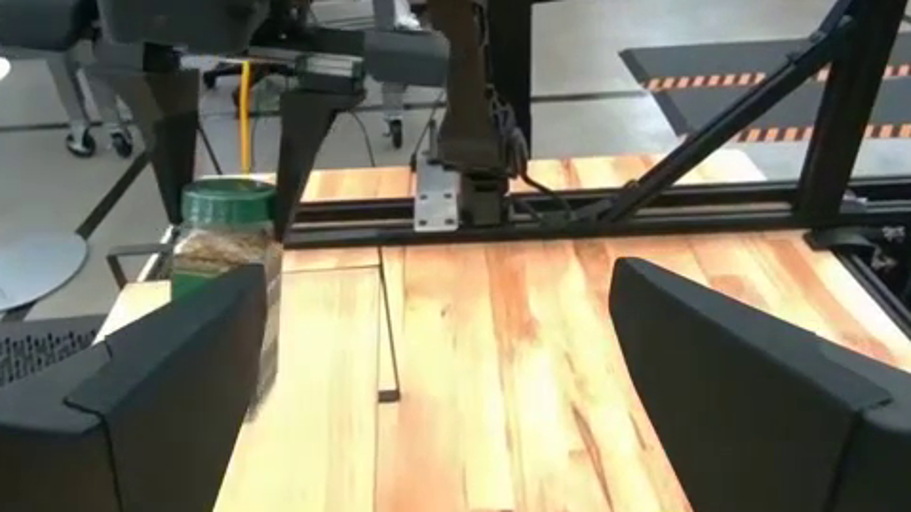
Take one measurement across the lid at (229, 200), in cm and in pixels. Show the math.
Actual size ≈ 3.9 cm
Edges: (183, 202), (272, 199)
Size in pixels = √((272 - 183)² + (202 - 199)²) = 89 px
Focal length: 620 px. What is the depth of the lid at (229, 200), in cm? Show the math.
Depth = focal length × actual size / size in pixels = 620 × 3.9 / 89 = 27.2 cm
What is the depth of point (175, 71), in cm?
27.1
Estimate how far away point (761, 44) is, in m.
2.985
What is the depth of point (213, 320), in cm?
8.1
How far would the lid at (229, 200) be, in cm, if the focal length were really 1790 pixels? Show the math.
Depth = focal length × actual size / size in pixels = 1790 × 3.9 / 89 = 78.4 cm
